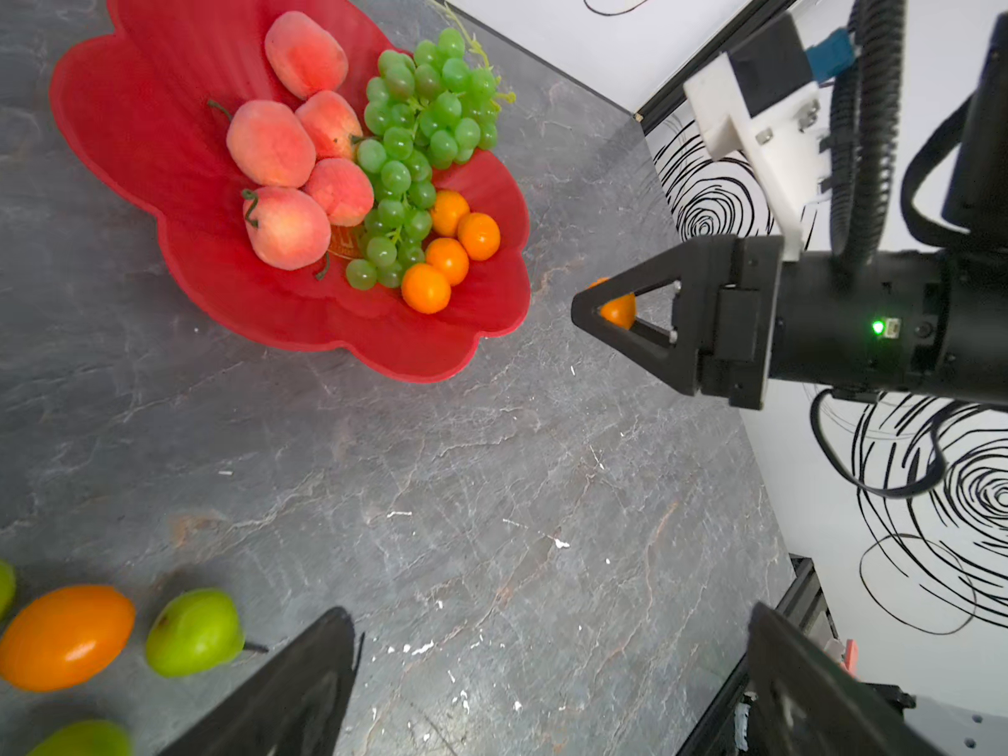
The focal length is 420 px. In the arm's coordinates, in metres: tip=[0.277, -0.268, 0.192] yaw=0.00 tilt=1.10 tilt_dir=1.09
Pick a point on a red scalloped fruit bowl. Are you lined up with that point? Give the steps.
Red scalloped fruit bowl: pixel (135, 82)
Spot straight below the gripper: (317, 609)
Gap right in the image ≈ -0.137 m
Gap up in the image ≈ 0.213 m
Image right, in the arm's axes = (cos(yaw), sin(yaw)) = (cos(0.00), sin(0.00)) = (1.000, 0.000)
Image up, in the arm's axes = (-sin(yaw), cos(yaw)) = (0.000, 1.000)
Move = gap right × image right + gap up × image up = -0.137 × (1.000, 0.000) + 0.213 × (0.000, 1.000) = (-0.137, 0.213) m
Goal = tip + move = (0.277, -0.268) + (-0.137, 0.213) = (0.140, -0.055) m
Length of the move = √((-0.137)² + 0.213²) = 0.253 m
Lined up (within 0.02 m)? 0.253 ≥ 0.02, so no
